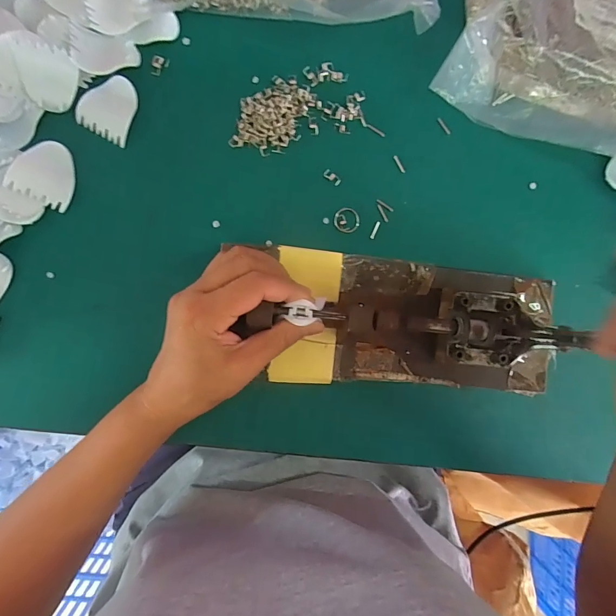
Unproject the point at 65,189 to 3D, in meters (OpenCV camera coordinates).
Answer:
(-0.187, -0.091, 0.292)

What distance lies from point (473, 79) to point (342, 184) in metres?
0.137

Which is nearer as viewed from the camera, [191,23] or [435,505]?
[191,23]

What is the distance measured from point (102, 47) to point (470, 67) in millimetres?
289

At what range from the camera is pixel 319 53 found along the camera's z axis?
31.4 cm

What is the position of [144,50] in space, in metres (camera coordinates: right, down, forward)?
(-0.130, -0.205, 0.302)

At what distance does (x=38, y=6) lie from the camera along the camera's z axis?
0.291 meters

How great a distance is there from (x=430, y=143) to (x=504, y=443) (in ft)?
0.923

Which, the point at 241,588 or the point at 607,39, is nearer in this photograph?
the point at 241,588

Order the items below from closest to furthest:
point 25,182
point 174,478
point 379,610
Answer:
point 379,610 < point 25,182 < point 174,478

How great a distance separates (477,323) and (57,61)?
359mm

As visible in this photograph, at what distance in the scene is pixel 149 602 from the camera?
0.634ft

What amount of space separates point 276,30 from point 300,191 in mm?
133

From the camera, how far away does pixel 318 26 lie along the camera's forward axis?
0.311 m

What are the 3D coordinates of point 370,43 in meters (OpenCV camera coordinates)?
(0.051, -0.215, 0.308)

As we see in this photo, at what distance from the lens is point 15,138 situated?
0.957ft

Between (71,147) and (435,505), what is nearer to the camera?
(71,147)

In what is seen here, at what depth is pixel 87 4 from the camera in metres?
0.279

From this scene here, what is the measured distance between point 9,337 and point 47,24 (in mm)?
238

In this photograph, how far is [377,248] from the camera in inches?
12.66

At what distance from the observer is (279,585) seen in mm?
203

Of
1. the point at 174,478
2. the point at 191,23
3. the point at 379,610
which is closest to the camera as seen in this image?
the point at 379,610

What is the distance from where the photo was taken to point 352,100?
0.316 meters
